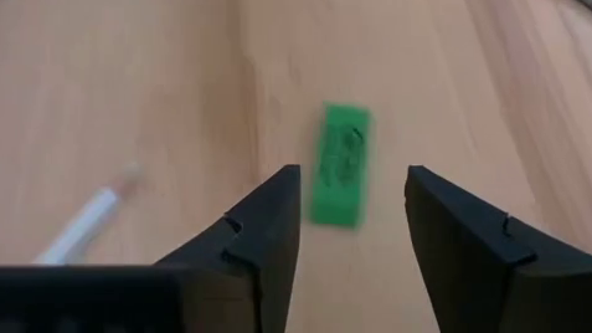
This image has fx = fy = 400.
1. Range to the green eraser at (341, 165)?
0.156 m.
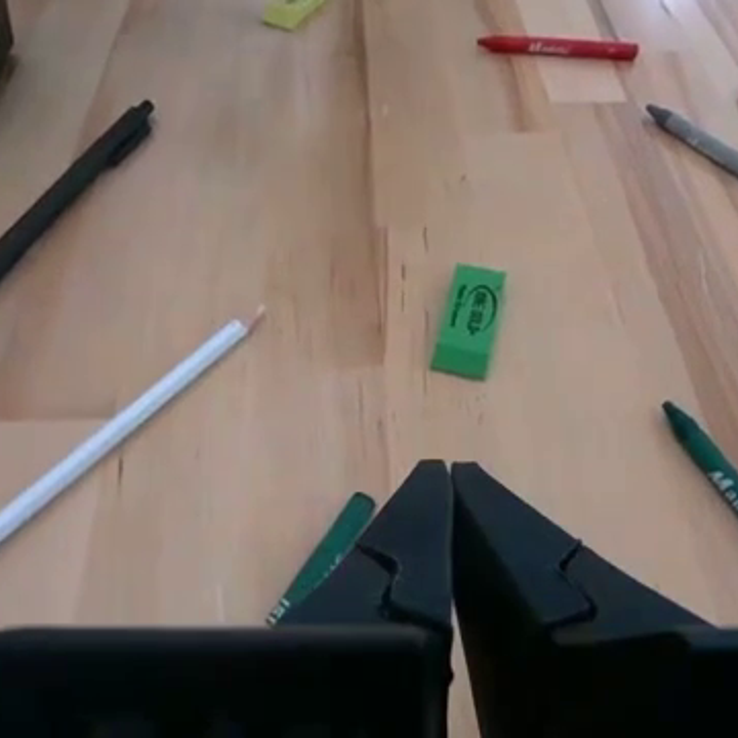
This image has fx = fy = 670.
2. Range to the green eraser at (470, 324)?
0.244 m.
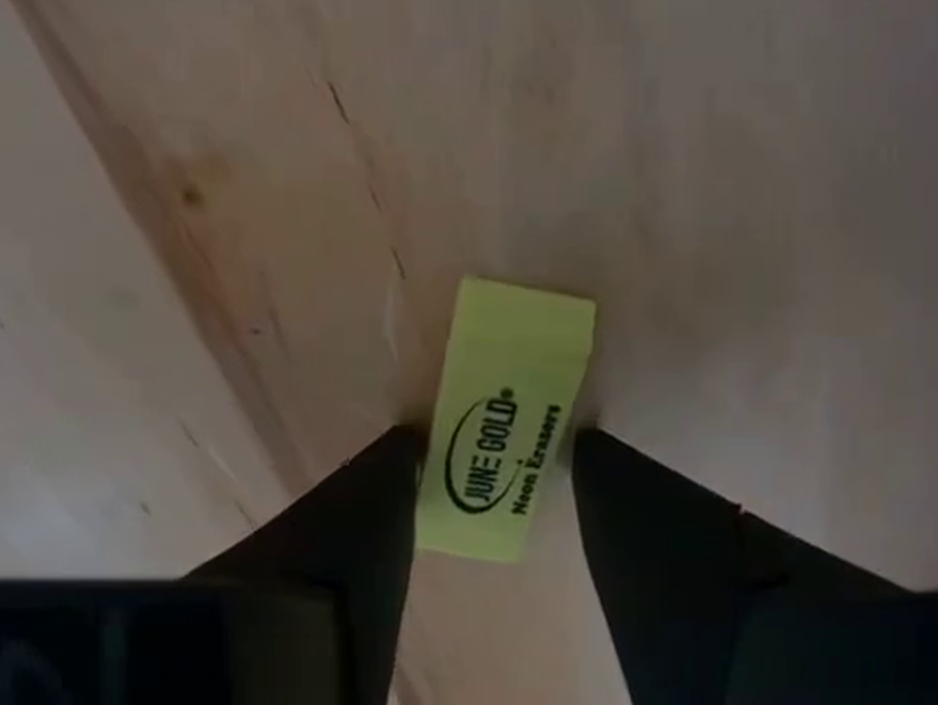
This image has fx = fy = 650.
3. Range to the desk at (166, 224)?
0.093 m.
